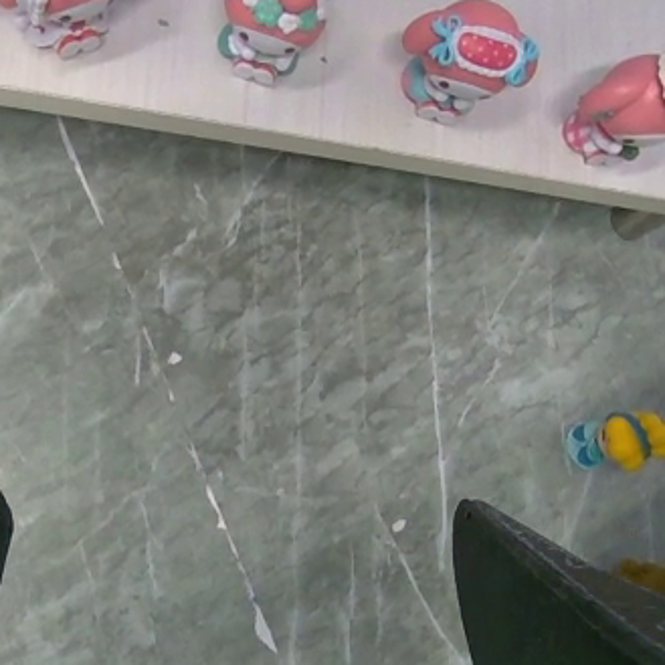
hand lateral shift for the yellow-haired toy = 19 cm right
the yellow-haired toy forward distance from tips along the gripper's axis = 16 cm
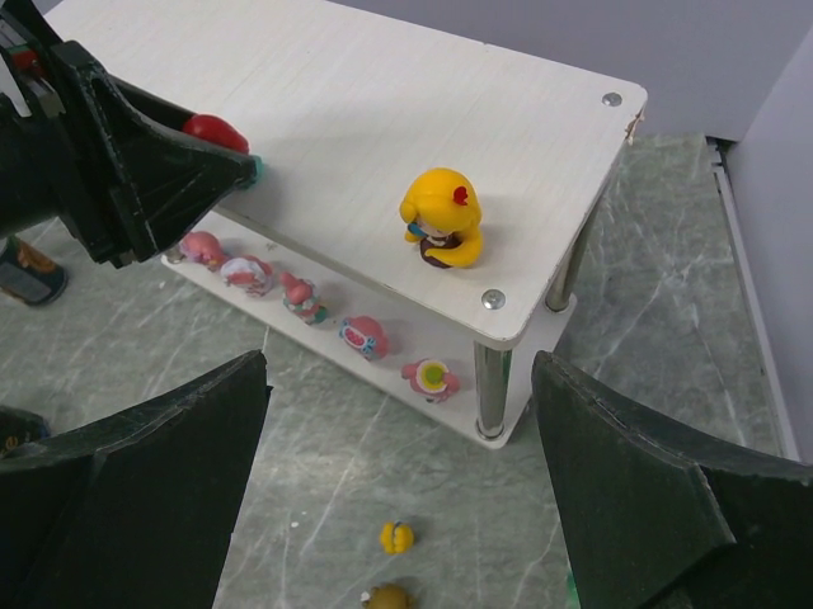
the yellow toy seen at (441, 215) forward distance from tips along the gripper's axis = 9 cm
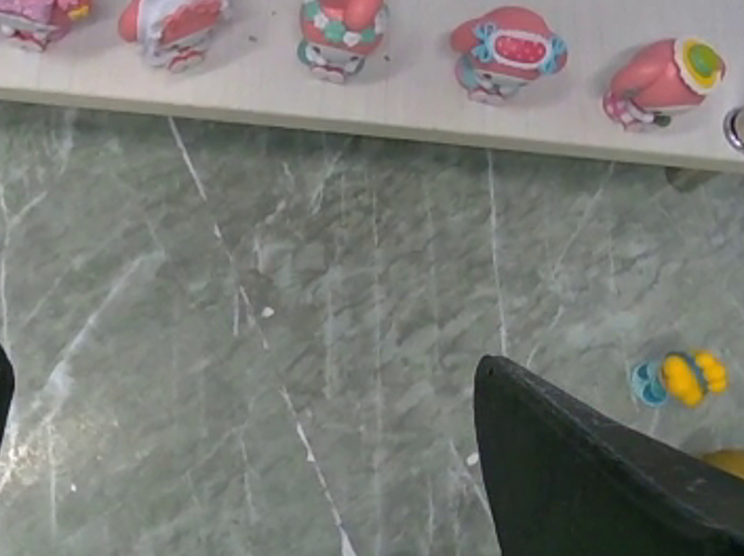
the yellow-haired toy forward distance from tips along the gripper's axis = 16 cm
